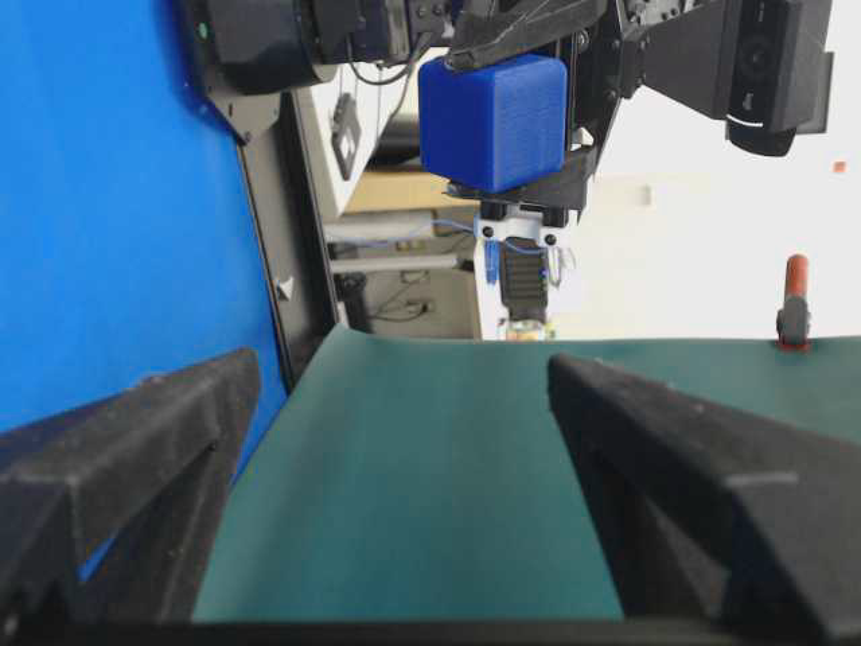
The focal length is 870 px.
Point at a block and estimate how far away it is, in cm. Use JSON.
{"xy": [494, 121], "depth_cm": 29.6}
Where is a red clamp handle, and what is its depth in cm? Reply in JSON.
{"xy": [798, 302], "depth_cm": 94.5}
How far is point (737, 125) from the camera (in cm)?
40.5
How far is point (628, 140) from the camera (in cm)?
270.4
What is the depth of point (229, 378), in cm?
14.1
